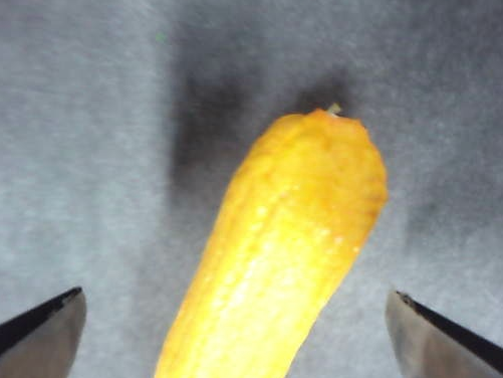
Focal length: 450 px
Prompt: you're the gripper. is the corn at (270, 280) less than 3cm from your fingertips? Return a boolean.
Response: true

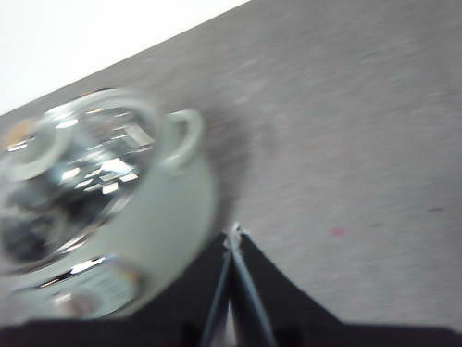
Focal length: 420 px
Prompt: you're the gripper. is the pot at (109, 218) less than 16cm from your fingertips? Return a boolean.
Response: false

